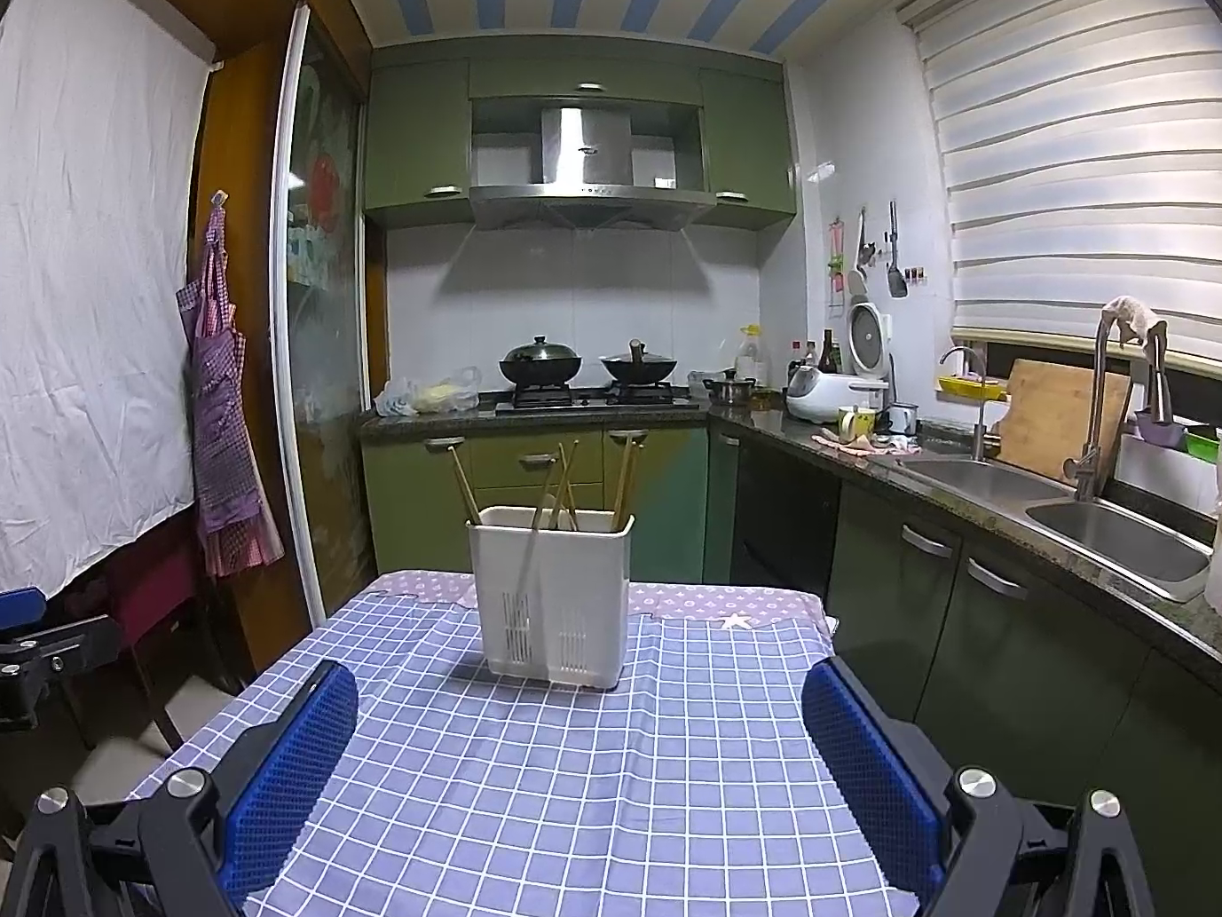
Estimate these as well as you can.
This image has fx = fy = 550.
Someone sees this photo reflected in a mirror. Which half, left or right, should they look at to find the apron? Right
If the camera had to dodge the apron, which way should it dodge, left or right? Right
